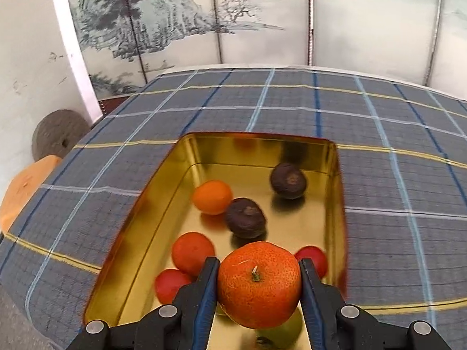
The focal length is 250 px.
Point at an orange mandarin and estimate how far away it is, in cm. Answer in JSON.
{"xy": [258, 284], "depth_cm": 9.1}
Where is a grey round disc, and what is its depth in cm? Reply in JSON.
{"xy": [55, 134], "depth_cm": 112.2}
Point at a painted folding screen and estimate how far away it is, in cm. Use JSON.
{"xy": [296, 6], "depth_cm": 72.2}
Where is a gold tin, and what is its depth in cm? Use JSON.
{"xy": [215, 145], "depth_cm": 28.3}
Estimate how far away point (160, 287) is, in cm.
17.2
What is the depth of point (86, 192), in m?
0.293
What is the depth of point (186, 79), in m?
0.559
